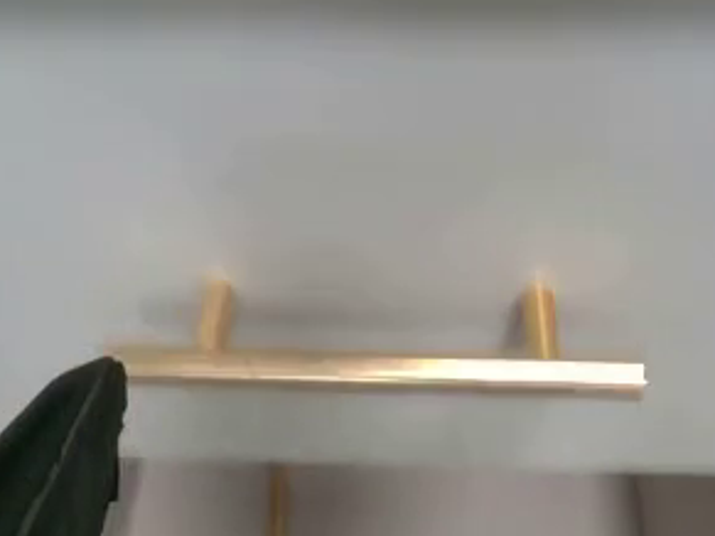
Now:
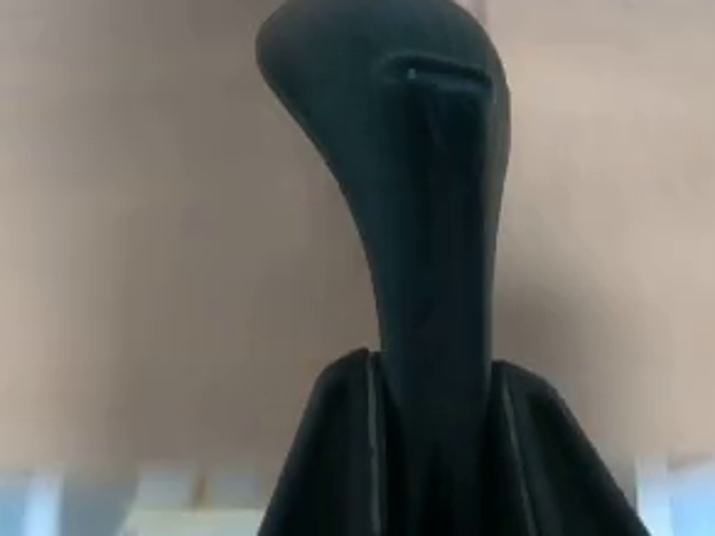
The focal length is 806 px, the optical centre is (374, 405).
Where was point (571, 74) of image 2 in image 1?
out of view
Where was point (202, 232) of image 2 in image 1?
out of view
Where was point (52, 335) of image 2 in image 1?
out of view
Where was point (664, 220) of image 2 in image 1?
out of view
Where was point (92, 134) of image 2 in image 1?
out of view
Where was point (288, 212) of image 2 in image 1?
out of view
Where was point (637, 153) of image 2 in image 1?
out of view
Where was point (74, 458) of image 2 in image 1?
out of view
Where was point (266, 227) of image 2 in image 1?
out of view
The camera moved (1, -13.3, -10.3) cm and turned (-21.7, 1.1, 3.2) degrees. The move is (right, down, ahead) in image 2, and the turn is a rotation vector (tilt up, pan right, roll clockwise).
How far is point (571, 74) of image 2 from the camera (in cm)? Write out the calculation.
In image 1: out of view, so can't triangulate
Depth by eye ≈ 22.0 cm
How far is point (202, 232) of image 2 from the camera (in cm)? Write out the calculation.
In image 1: out of view, so can't triangulate
Depth by eye ≈ 21.0 cm
